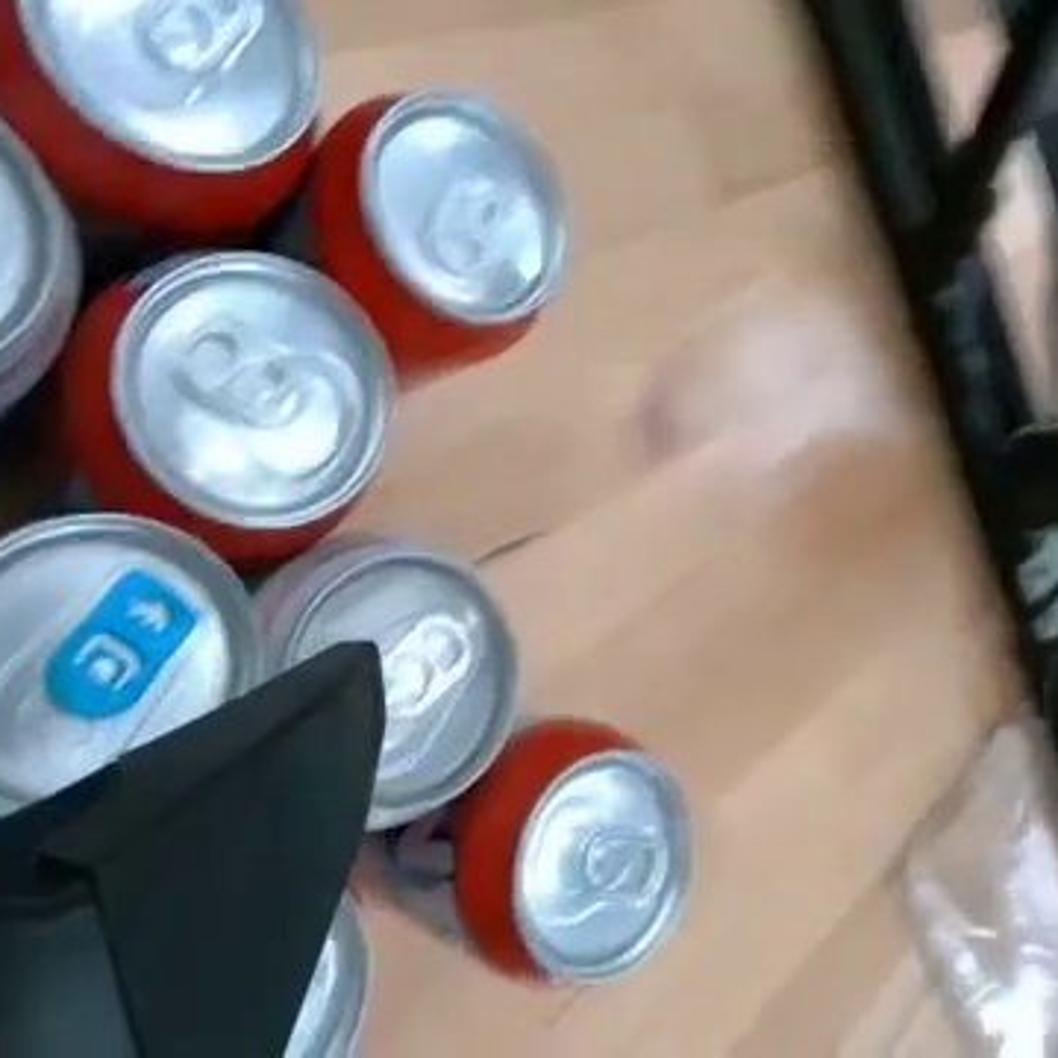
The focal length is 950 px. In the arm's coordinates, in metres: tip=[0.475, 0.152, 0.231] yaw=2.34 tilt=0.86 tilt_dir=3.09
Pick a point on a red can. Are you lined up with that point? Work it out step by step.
Red can: at (224, 365)
Spot straight below the gripper: (151, 698)
Gap right in the image: about -0.025 m (measured parallel to the ground, though from here the point appears right of the landing spot)
Gap up in the image: about 0.062 m
Image right, in the arm's axes = (cos(yaw), sin(yaw)) = (cos(2.34), sin(2.34)) = (-0.696, 0.718)
Image up, in the arm's axes = (-sin(yaw), cos(yaw)) = (-0.718, -0.696)
Move = gap right * image right + gap up * image up = -0.025 * (-0.696, 0.718) + 0.062 * (-0.718, -0.696) = (-0.027, -0.061) m
Goal = tip + move = (0.475, 0.152) + (-0.027, -0.061) = (0.448, 0.091) m
Distance to move = sqrt((-0.027)^2 + (-0.061)^2) = 0.067 m
Lined up (within 0.02 m)? 0.067 >= 0.02, so no
